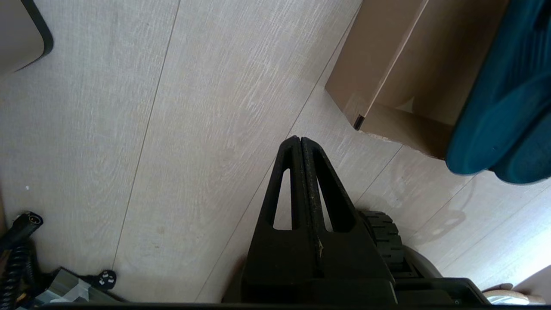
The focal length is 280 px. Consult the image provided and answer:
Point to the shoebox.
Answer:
(387, 65)

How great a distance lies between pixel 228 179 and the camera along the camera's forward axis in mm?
501

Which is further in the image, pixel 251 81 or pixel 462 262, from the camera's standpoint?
pixel 462 262

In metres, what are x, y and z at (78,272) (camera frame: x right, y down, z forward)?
(-0.449, 0.259, 0.631)

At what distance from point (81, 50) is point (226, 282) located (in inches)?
22.25

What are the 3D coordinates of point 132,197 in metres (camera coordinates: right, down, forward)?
(-0.263, 0.072, 0.513)

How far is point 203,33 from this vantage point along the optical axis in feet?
1.14

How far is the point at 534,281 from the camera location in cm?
84.0

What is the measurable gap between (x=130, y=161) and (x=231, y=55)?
0.818 ft

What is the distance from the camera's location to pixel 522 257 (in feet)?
2.47

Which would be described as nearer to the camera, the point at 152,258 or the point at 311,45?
the point at 311,45

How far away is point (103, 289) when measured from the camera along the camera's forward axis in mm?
649

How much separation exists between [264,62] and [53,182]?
0.42 m

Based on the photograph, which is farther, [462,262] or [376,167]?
[462,262]

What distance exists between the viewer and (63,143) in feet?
1.42

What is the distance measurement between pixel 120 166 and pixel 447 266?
32.54 inches

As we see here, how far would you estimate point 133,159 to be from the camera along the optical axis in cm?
45.9

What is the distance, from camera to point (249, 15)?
33.7 cm
